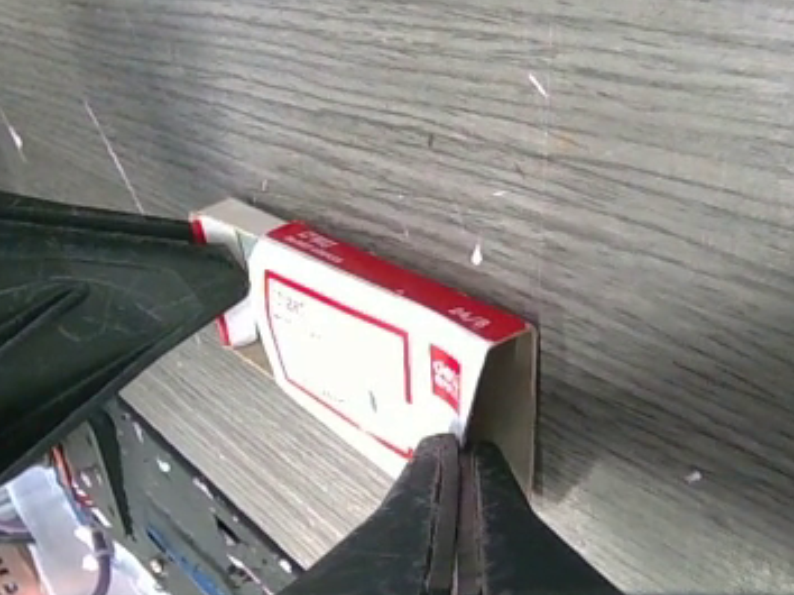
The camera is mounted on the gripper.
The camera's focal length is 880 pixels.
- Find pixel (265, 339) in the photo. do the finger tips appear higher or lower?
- lower
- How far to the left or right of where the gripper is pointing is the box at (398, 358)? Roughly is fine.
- left: 1 centimeter
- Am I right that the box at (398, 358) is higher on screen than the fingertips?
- yes
